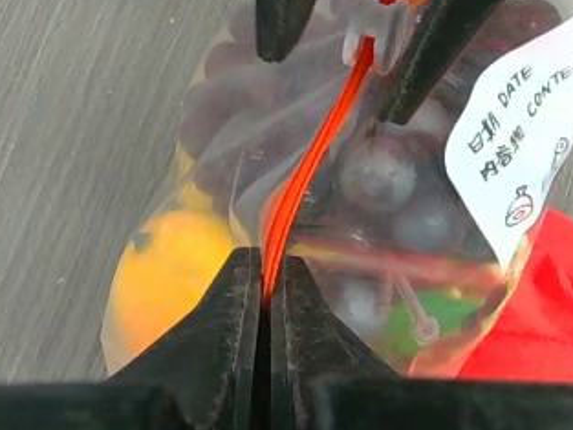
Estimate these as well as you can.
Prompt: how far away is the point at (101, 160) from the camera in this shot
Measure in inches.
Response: 15.1 inches

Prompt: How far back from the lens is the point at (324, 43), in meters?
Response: 0.201 meters

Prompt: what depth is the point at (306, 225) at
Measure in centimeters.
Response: 18.8 centimeters

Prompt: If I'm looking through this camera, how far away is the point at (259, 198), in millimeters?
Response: 193 millimeters

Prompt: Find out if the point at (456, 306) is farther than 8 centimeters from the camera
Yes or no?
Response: yes

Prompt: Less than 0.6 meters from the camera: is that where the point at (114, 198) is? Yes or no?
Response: yes

